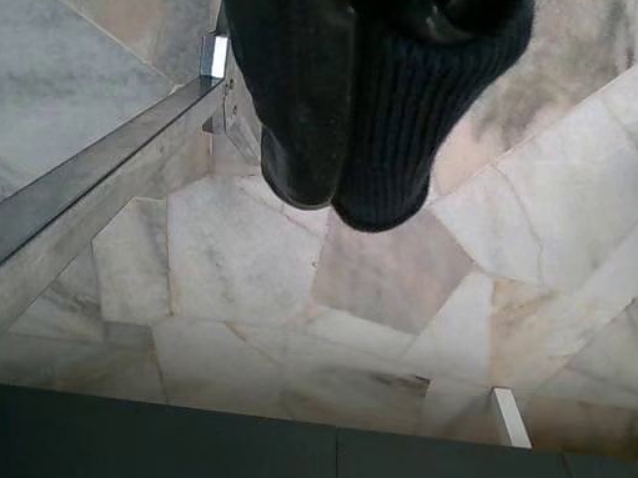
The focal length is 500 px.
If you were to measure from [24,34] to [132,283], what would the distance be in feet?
1.383

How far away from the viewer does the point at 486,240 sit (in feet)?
2.723

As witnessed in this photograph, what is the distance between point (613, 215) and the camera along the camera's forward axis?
2.623 feet

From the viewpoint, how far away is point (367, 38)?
3.04 inches

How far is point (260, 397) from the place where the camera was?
3.401 feet

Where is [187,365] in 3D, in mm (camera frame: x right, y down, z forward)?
(-255, 245, 992)

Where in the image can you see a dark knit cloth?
(412,104)

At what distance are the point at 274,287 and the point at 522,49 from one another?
825mm

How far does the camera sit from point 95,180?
199 mm

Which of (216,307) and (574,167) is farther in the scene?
(216,307)

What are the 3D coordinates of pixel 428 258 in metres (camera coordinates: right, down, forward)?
(0.188, 0.033, 0.852)

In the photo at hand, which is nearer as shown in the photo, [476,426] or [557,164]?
[557,164]

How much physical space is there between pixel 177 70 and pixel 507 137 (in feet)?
1.598

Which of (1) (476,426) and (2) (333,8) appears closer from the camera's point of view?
(2) (333,8)

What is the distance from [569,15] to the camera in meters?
0.641

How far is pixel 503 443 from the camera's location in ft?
3.031

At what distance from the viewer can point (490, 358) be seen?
968 mm

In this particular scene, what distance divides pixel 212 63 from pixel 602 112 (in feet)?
1.950
